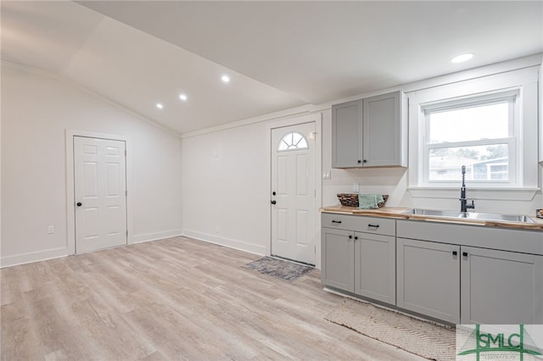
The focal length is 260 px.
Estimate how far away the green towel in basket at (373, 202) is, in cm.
286.1
